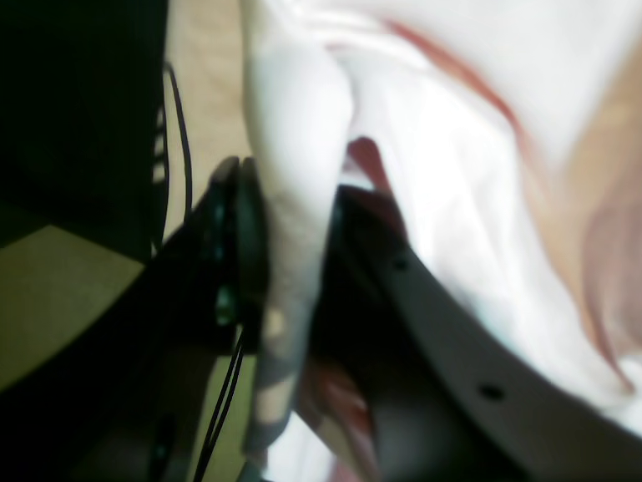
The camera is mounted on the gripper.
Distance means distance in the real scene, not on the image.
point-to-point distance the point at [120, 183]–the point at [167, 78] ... 6 cm.
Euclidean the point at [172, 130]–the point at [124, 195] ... 4 cm.
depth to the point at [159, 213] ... 21 cm.
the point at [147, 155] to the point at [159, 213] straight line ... 3 cm.
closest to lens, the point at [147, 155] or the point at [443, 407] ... The point at [443, 407].
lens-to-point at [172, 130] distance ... 19 cm.
